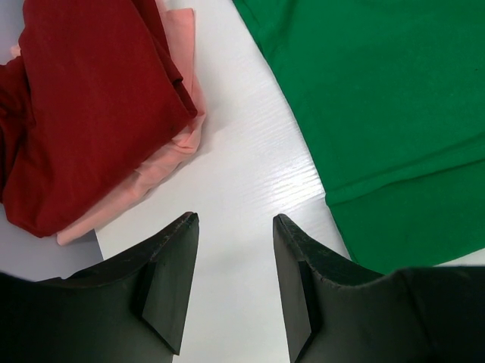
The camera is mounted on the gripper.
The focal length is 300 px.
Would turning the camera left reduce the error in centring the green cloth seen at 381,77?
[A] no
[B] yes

A

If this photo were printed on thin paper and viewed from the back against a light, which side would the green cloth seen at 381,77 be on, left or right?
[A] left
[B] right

A

